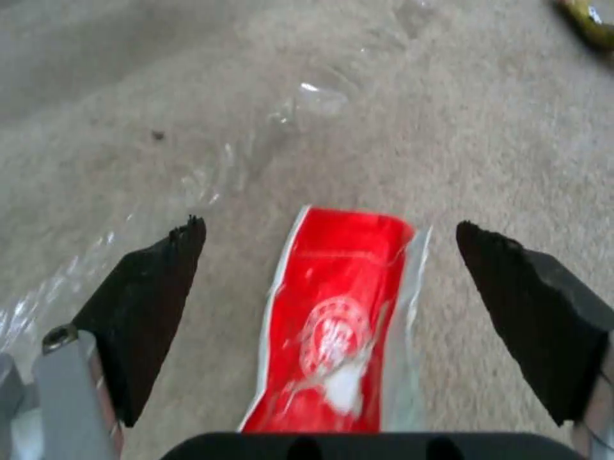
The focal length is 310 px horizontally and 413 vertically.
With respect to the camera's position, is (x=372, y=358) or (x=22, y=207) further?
(x=22, y=207)

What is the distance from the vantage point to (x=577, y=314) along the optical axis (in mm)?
73

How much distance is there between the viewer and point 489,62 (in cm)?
39.0

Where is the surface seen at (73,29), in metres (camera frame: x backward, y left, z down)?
(-0.342, 0.259, -0.168)

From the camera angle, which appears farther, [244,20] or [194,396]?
[244,20]

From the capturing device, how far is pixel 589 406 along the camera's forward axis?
7.2 cm

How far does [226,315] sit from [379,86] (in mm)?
249

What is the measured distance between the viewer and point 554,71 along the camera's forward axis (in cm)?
39.5

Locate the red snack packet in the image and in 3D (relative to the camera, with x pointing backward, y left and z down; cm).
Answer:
(336, 319), at (-17.0, -1.5, 3.7)

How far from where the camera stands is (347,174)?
0.894ft

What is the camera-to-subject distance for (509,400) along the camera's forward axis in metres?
0.194

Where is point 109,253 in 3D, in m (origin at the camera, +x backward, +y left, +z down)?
(-0.216, 0.139, 0.012)

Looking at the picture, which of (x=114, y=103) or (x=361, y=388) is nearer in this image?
(x=361, y=388)

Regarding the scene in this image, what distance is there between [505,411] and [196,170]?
256mm

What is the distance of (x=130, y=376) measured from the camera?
0.074 metres

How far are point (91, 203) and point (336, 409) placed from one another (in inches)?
8.40

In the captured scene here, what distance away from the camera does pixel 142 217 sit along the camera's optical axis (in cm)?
23.3

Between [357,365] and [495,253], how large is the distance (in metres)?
0.081
